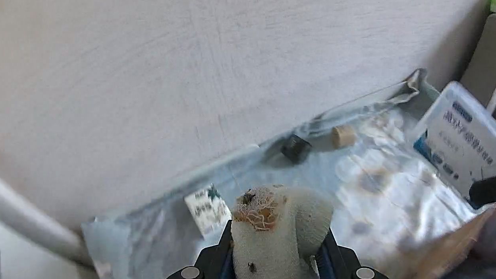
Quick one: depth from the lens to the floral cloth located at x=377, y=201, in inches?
13.9in from the camera.

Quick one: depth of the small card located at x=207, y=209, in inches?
12.9in from the camera.

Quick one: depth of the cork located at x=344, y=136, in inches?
15.7in from the camera.

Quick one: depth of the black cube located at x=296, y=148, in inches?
15.3in from the camera.

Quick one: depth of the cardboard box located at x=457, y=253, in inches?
7.8in from the camera.

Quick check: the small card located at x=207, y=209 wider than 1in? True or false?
True

